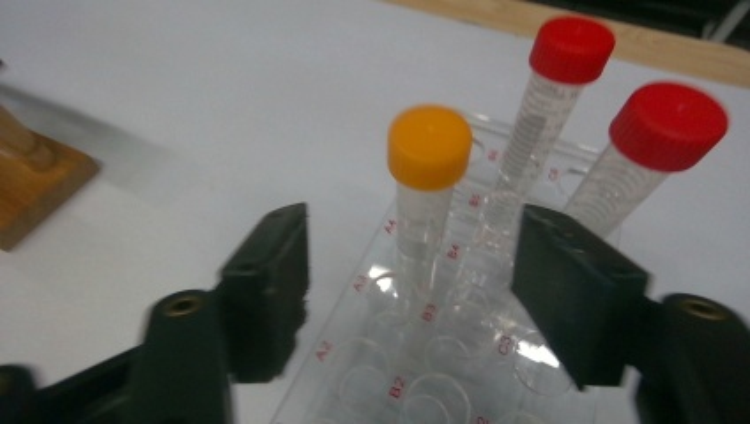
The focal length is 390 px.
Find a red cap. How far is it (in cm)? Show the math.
Pixel: (573, 45)
Endpoints: (538, 33), (604, 66)
Size in the image = √((604 - 538)² + (66 - 33)²) = 74 px
True size ≈ 2.1 cm
Depth = focal length · true size / size in the image = 390 · 2.1 / 74 = 11.1 cm
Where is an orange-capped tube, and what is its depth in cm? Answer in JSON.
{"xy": [430, 131], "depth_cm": 9.3}
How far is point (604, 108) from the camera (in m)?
0.27
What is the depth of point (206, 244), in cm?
21.6
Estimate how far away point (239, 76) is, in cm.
30.1
